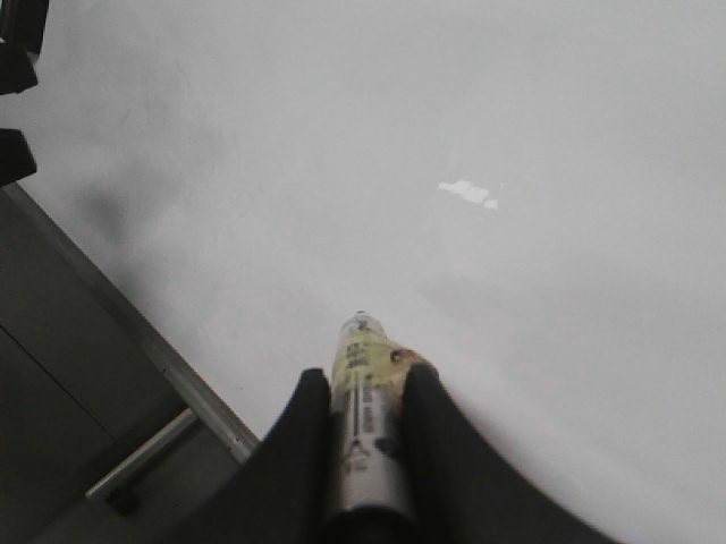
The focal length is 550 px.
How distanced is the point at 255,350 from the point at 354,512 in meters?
0.253

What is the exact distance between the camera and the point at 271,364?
30.9cm

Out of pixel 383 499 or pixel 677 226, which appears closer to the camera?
pixel 383 499

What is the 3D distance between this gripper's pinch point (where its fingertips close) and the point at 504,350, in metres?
0.109

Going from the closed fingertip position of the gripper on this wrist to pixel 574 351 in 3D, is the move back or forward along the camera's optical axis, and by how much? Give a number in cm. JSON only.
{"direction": "forward", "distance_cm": 7.7}

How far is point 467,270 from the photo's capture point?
224 mm

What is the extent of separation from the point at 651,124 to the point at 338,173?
14.2cm

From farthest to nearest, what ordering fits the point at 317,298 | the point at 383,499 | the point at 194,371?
the point at 194,371
the point at 317,298
the point at 383,499

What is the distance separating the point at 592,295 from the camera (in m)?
0.190

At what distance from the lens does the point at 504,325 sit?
0.697 ft

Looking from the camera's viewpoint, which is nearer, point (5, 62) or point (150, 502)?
point (5, 62)

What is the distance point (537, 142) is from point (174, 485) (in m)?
1.329

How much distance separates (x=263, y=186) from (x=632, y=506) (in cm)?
23.1

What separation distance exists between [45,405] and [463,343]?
115.4cm

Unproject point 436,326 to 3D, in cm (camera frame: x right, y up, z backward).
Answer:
(2.9, -2.8, -23.4)

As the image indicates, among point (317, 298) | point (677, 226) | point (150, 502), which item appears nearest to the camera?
point (677, 226)

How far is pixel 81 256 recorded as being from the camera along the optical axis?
0.483 metres

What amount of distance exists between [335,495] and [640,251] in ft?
0.464

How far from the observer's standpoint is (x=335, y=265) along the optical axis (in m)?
0.276

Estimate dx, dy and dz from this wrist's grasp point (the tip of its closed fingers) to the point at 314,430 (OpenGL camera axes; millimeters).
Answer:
(-9, 5, 30)

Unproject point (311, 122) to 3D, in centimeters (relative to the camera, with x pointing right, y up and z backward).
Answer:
(-2.9, 7.1, -28.7)

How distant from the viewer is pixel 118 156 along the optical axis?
44.1 centimetres

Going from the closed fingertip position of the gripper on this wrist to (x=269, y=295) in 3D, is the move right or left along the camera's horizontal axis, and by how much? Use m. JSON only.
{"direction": "left", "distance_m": 0.056}

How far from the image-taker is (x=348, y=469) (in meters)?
0.083

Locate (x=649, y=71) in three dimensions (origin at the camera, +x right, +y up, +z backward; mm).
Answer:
(90, 60, -179)

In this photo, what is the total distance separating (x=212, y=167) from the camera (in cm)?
35.0

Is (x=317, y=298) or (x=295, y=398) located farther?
(x=317, y=298)
